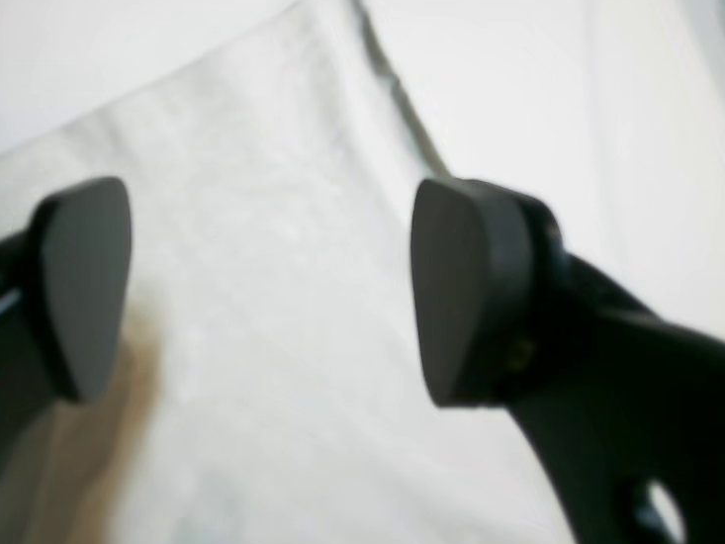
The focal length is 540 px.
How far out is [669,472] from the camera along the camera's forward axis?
0.213 ft

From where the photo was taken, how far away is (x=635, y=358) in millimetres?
68

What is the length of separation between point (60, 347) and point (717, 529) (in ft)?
0.269

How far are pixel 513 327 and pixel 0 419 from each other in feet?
0.241

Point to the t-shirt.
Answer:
(267, 181)

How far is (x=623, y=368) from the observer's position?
0.070 meters

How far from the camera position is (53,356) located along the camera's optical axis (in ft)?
0.249

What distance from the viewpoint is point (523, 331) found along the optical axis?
0.081 metres

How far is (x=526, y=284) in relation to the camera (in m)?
0.078

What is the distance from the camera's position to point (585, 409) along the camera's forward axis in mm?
76

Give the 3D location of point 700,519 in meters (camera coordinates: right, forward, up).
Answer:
(0.034, 0.061, -0.025)

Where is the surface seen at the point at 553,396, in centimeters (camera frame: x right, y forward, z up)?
(2.6, 8.1, -1.7)

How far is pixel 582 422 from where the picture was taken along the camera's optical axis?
0.251 feet
